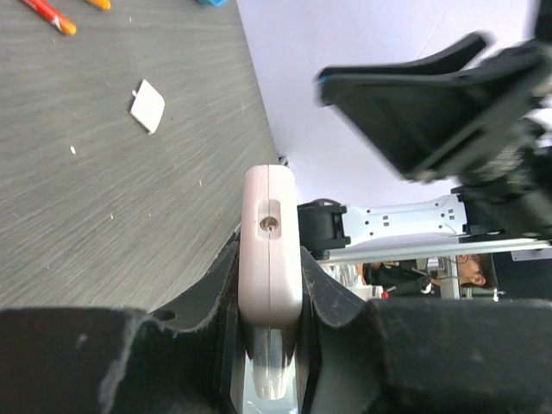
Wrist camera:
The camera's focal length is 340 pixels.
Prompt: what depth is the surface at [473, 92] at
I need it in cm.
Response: 19 centimetres

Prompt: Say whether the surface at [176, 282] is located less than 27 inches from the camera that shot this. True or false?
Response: True

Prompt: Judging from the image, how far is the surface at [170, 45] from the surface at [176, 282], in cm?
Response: 28 centimetres

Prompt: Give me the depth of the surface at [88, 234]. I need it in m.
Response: 0.26 metres

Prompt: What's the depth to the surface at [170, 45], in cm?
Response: 41 centimetres

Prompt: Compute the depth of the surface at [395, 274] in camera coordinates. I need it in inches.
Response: 62 inches

